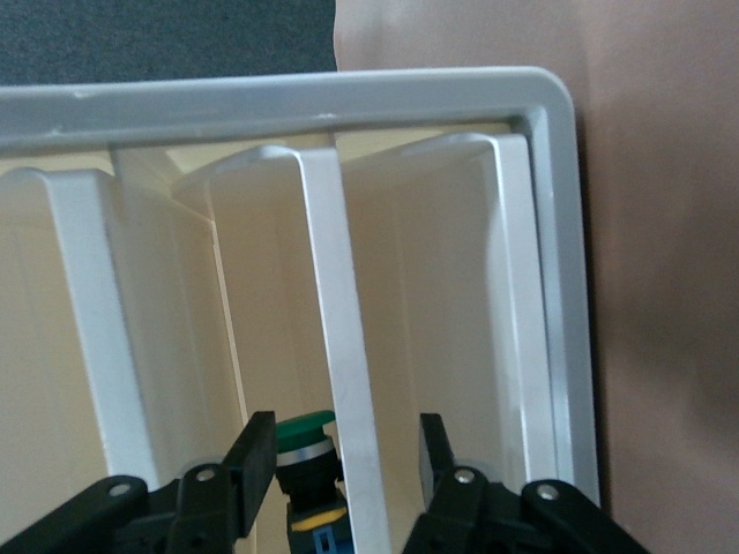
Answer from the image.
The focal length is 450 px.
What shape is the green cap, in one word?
Round
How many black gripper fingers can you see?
There are two black gripper fingers.
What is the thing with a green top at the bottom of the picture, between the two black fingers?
a green push button switch
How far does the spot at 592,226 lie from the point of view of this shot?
15.5 cm.
